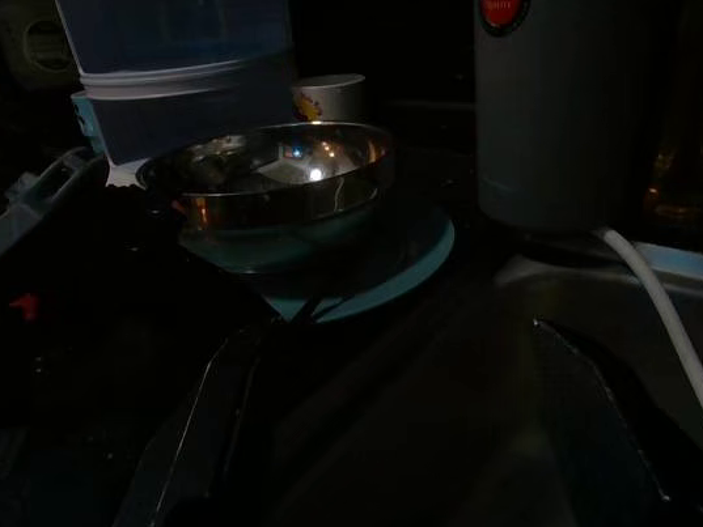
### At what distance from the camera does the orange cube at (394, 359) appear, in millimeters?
I can't answer that: there isn't an orange cube in the photo.

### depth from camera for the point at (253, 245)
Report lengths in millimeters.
305 millimeters

